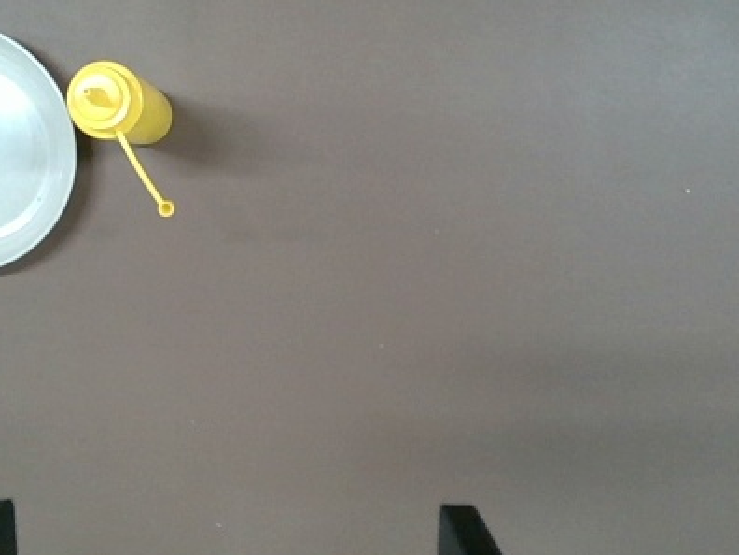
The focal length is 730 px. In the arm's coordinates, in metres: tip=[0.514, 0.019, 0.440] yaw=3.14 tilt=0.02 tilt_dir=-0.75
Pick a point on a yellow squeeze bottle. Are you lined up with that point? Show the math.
Yellow squeeze bottle: pixel (116, 103)
Going straight down, the gripper lands at: (271, 274)
Gap right in the picture ~ -0.089 m
Gap up in the picture ~ 0.126 m
Picture right, in the arm's axes = (cos(yaw), sin(yaw)) = (cos(3.14), sin(3.14)) = (-1.000, 0.002)
Picture up, in the arm's axes = (-sin(yaw), cos(yaw)) = (-0.002, -1.000)
Move = gap right * picture right + gap up * picture up = -0.089 * (-1.000, 0.002) + 0.126 * (-0.002, -1.000) = (0.089, -0.126) m
New position = tip + move = (0.514, 0.019) + (0.089, -0.126) = (0.603, -0.107) m
Distance to move = sqrt(0.089**2 + (-0.126)**2) = 0.154 m
Lined up (within 0.02 m)? 0.154 >= 0.02, so no
